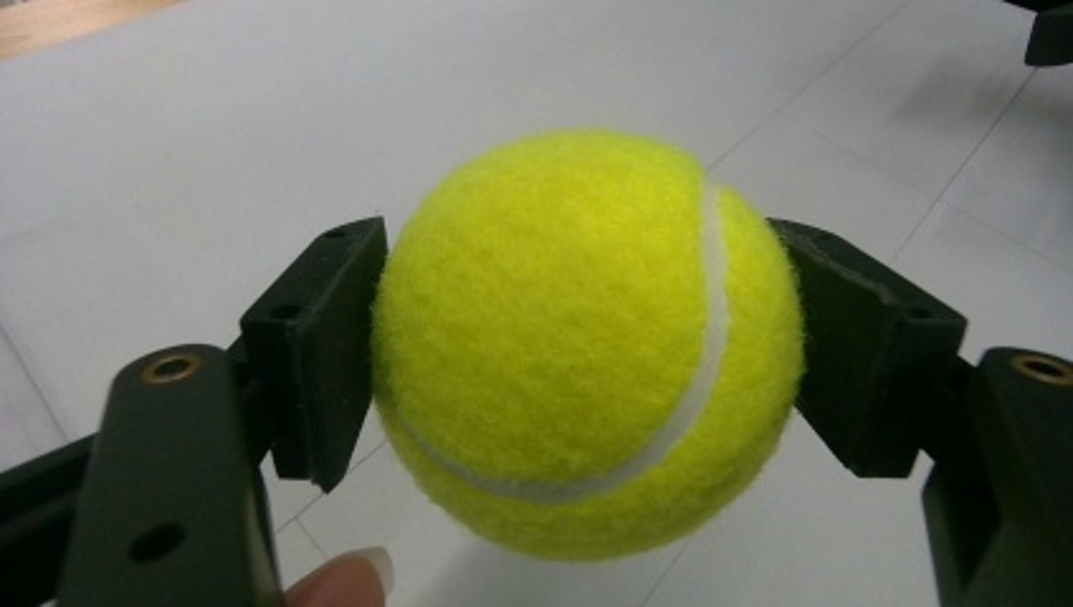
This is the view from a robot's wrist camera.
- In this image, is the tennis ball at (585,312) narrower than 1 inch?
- Nope
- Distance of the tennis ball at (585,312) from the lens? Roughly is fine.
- 7 centimeters
